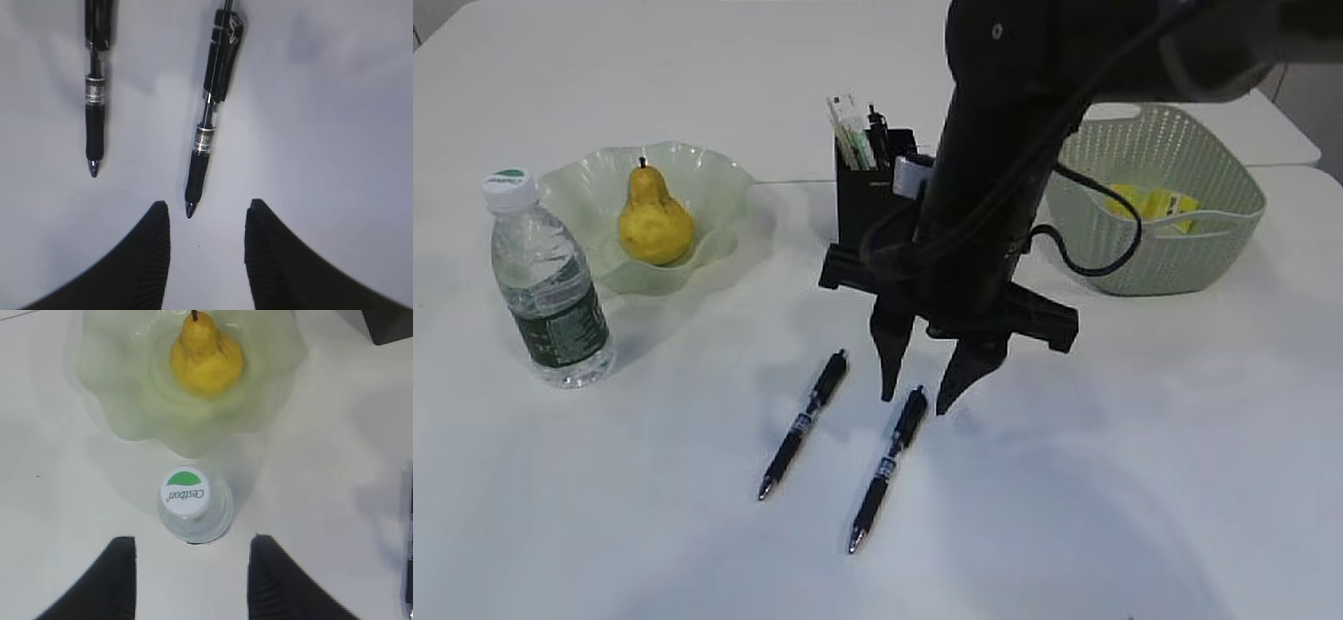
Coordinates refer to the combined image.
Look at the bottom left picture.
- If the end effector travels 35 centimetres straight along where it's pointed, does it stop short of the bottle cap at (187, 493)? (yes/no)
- No
